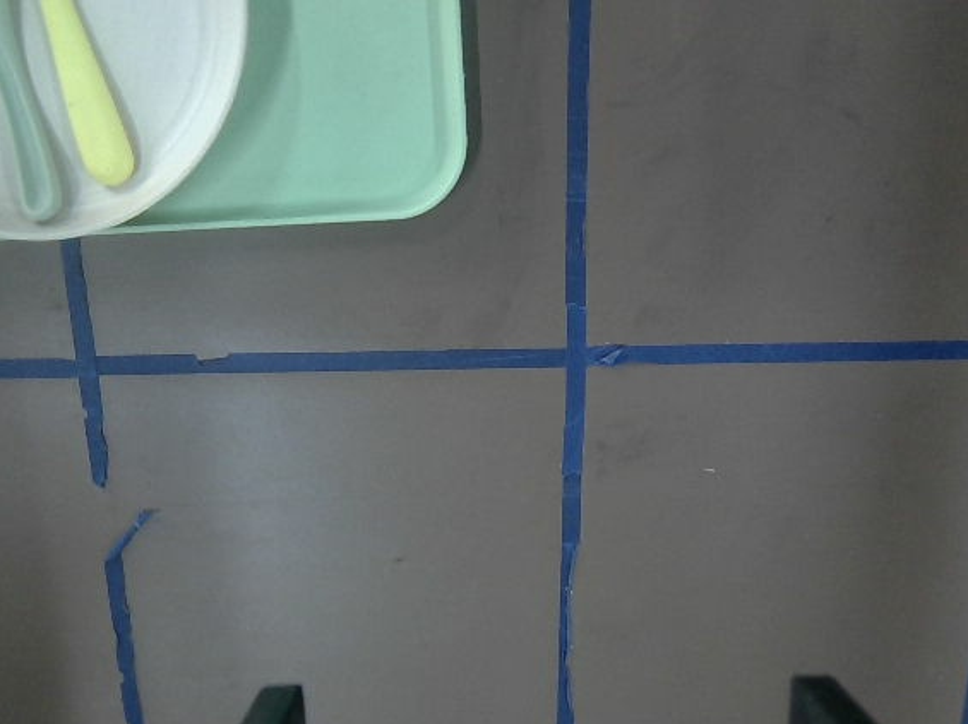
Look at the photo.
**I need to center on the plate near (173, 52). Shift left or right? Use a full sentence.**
With respect to the fingers, the plate near (173, 52) is located on the left.

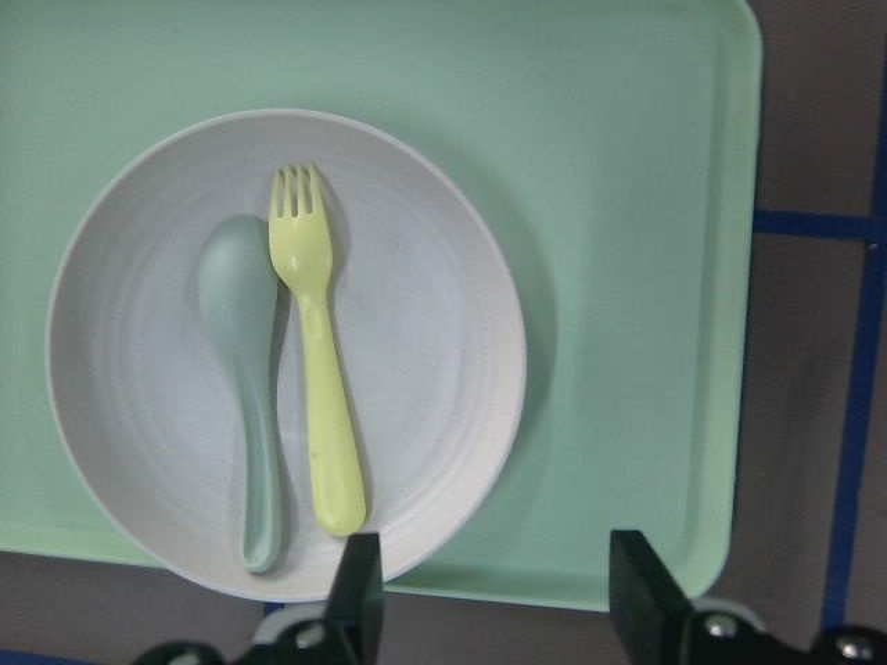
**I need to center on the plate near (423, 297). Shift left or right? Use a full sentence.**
With respect to the fingers, the plate is located on the left.

